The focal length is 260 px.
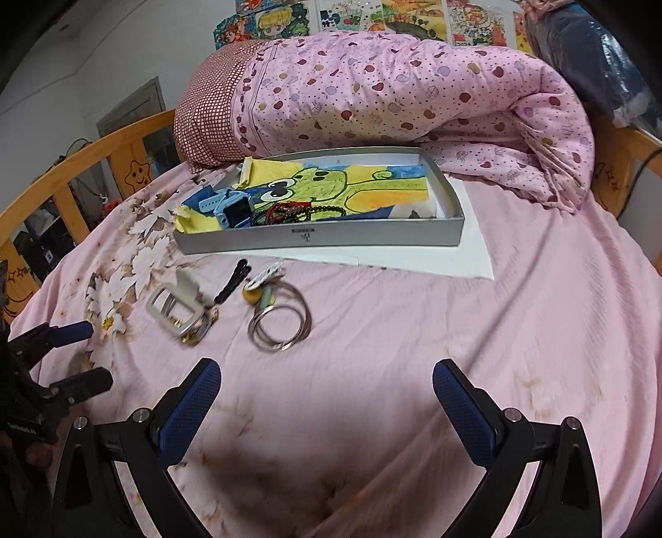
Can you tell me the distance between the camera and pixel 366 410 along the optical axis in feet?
0.47

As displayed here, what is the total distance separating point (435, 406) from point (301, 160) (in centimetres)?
44.5

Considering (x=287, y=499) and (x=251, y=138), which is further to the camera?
(x=251, y=138)

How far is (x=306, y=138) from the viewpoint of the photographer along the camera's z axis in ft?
1.41

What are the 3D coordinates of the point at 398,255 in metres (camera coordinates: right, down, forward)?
(0.071, -0.032, 0.245)

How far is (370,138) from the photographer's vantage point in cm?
39.1

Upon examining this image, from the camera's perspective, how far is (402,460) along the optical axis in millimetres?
113

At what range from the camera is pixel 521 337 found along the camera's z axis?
147mm

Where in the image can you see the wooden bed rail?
(83, 153)

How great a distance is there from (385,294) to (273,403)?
12.3 centimetres

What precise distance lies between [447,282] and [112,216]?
627mm

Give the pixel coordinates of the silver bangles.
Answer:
(281, 327)

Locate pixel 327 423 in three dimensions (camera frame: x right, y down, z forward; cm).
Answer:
(0.0, 8.2, 13.9)

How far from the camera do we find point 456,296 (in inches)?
7.73

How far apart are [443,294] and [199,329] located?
216 millimetres

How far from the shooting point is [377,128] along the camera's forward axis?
0.36 m

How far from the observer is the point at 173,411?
66 mm

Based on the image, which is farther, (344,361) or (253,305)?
(253,305)

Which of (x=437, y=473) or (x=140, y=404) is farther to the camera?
(x=140, y=404)
